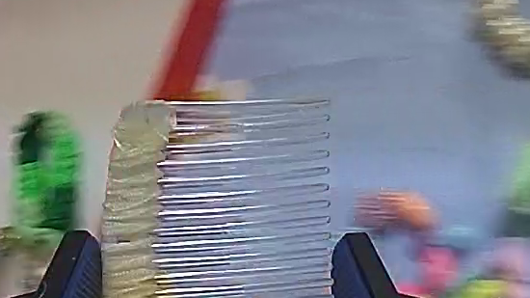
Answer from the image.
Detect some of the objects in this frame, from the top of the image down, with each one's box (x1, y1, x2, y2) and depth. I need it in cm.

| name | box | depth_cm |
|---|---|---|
| colorful small hair clip | [355, 190, 438, 235] | 17.1 |
| colorful small hair clip | [429, 225, 481, 254] | 15.5 |

